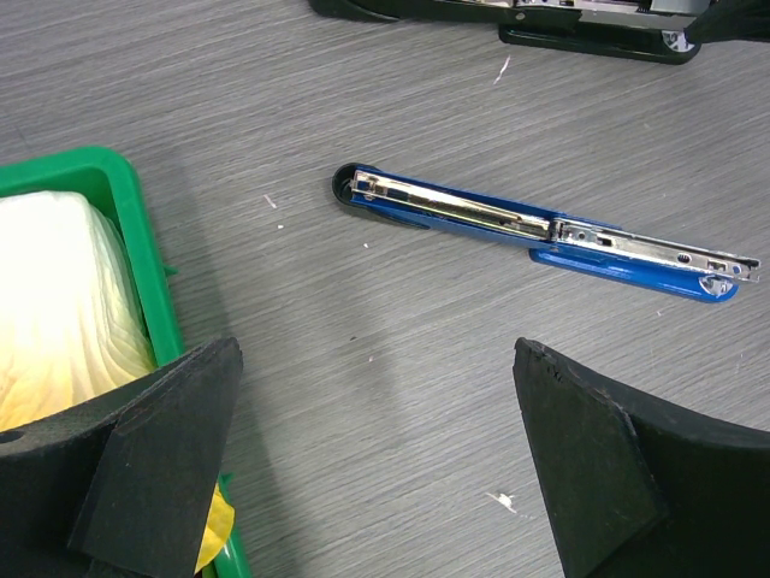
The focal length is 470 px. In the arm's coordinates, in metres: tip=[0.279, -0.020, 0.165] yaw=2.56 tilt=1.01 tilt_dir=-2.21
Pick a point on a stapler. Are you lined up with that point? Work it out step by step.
Stapler: pixel (658, 30)
Going straight down, the gripper lands at: (354, 351)
Offset right in the picture ≈ 0.212 m
Offset up in the picture ≈ 0.226 m
Picture right, in the arm's axes = (cos(yaw), sin(yaw)) = (cos(2.56), sin(2.56)) = (-0.836, 0.549)
Picture up, in the arm's axes = (-sin(yaw), cos(yaw)) = (-0.549, -0.836)
Move = offset right × picture right + offset up × picture up = 0.212 × (-0.836, 0.549) + 0.226 × (-0.549, -0.836) = (-0.301, -0.073) m
Goal = tip + move = (0.279, -0.020) + (-0.301, -0.073) = (-0.022, -0.093) m
Distance to move = √((-0.301)² + (-0.073)²) = 0.310 m
Lined up (within 0.02 m)? 0.310 ≥ 0.02, so no
